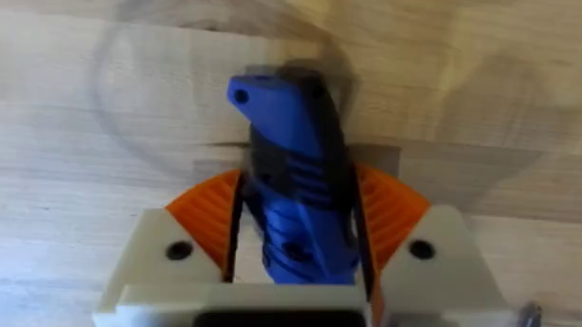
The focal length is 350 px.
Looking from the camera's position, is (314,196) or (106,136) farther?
(106,136)

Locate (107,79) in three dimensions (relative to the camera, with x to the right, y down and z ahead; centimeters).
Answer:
(-9.6, -4.4, 18.1)

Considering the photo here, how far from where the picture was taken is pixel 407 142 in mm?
198

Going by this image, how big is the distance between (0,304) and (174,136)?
0.632 ft

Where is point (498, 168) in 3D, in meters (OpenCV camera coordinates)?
(0.124, 0.003, 0.206)

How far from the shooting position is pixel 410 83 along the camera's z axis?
18.4 centimetres

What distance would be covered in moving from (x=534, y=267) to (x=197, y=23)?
26.7 centimetres

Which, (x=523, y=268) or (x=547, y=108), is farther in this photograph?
(x=523, y=268)

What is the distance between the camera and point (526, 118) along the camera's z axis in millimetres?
193

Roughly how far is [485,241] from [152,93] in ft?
0.744

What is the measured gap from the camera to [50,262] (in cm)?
23.4

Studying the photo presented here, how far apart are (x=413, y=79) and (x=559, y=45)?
0.075 m

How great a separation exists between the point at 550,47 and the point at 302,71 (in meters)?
0.128

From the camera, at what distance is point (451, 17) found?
0.555ft

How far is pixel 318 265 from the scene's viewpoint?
18.5cm

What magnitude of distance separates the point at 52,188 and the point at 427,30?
0.229 meters

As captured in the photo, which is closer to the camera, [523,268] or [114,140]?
[114,140]

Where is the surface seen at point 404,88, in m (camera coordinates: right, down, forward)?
(0.061, -0.040, 0.184)

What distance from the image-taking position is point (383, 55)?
6.97 inches

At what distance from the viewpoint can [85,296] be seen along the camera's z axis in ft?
0.813

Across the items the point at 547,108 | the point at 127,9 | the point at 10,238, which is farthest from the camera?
the point at 10,238

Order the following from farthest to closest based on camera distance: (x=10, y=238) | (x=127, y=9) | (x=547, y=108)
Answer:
(x=10, y=238) > (x=547, y=108) > (x=127, y=9)

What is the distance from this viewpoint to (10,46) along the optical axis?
173 mm
